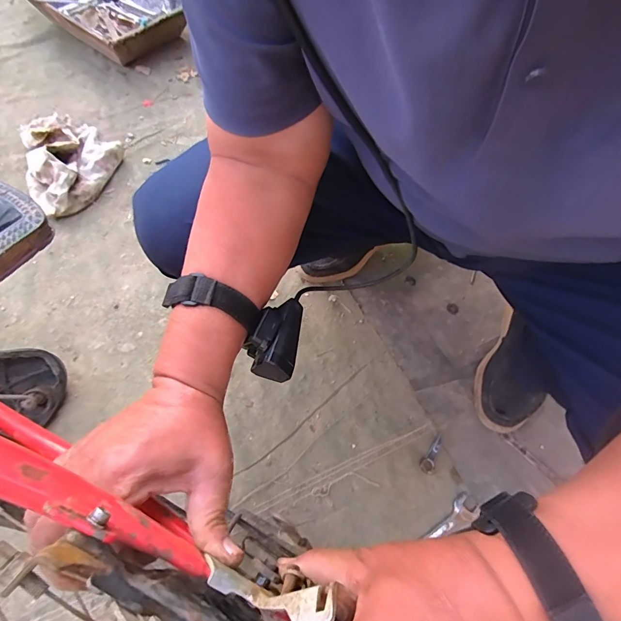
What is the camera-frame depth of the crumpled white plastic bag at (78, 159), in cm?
77.9
